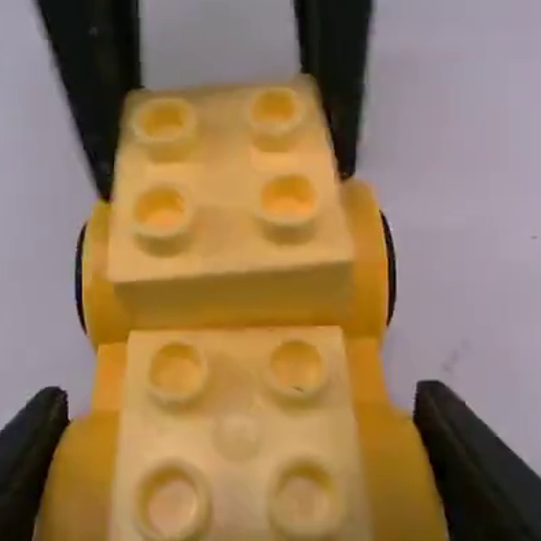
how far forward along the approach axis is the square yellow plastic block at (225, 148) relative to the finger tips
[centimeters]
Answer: 1.0 centimetres
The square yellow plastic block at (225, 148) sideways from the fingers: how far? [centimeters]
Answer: left by 0.4 centimetres
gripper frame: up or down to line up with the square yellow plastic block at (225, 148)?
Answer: up
